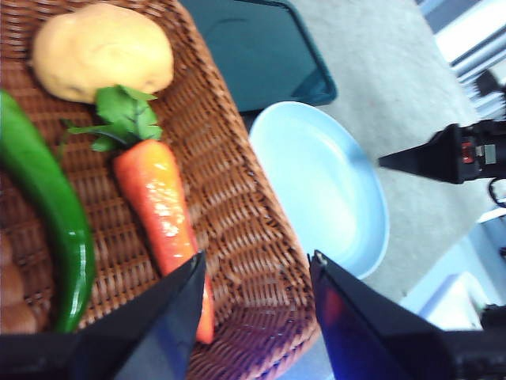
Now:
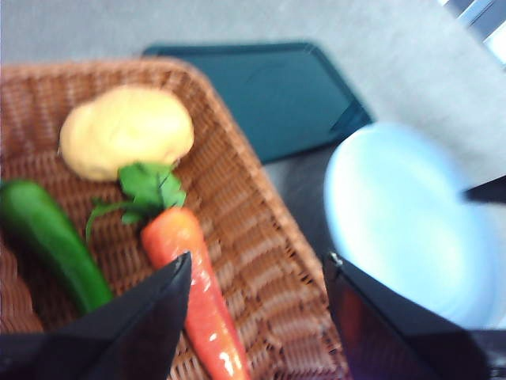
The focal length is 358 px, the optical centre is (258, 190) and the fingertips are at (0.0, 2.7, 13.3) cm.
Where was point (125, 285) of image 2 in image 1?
[94, 211]
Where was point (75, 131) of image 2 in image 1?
[53, 41]
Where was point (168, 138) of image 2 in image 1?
[149, 67]
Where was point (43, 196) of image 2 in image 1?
[16, 108]
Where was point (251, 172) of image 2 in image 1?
[227, 117]
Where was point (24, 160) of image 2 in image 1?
out of view
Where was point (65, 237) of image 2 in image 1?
[40, 153]
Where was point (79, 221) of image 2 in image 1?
[48, 140]
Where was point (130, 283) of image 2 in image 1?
[98, 210]
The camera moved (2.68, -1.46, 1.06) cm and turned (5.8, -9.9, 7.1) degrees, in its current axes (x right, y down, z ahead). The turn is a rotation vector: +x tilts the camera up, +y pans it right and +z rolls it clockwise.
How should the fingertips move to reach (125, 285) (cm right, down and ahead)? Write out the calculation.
Match in image 1: (94, 211)
Lens distortion: small
Corrected for the turn = (94, 211) rotated by (-5.8, 9.9, -7.1) degrees = (168, 261)
Shift in x = 168 - 125 = 43 px
Pixels from centre = 168 - 258 = -90 px
Depth = (focal length * move right - pixels from centre * move ahead) / shift = (358 * 2.68 - (-90) * 1.06) / 43 = (959.44 - (-95.4)) / 43 = 1054.84 / 43 = 24.5 cm
Right of the camera = (x - centre x) * depth / focal length = (125 - 258) * 24.5 / 358 = -9.1 cm
Down from the camera = (y - centre y) * depth / focal length = (285 - 190) * 24.5 / 358 = 6.5 cm
From the fingertips = (right, down, depth) - fingertips = (-9.1, 6.5, 24.5) - (0.0, 2.7, 13.3) = (-9.1, 3.8, 11.2) cm
Is that point where the fingertips would close? no
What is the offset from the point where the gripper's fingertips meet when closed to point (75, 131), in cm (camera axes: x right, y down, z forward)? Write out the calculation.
Match in image 1: (53, 41)
Lens distortion: small
Corrected for the turn = (53, 41) rotated by (-5.8, 9.9, -7.1) degrees = (121, 111)
Shift in x = 121 - 75 = 46 px
Pixels from centre = 121 - 258 = -137 px
Depth = (focal length * move right - pixels from centre * move ahead) / shift = (358 * 2.68 - (-137) * 1.06) / 46 = (959.44 - (-145.22)) / 46 = 1104.66 / 46 = 24.0 cm
Right of the camera = (x - centre x) * depth / focal length = (75 - 258) * 24.0 / 358 = -12.3 cm
Down from the camera = (y - centre y) * depth / focal length = (131 - 190) * 24.0 / 358 = -4.0 cm
From the fingertips = (right, down, depth) - fingertips = (-12.3, -4.0, 24.0) - (0.0, 2.7, 13.3) = (-12.3, -6.7, 10.7) cm
Is that point where the fingertips would close? no
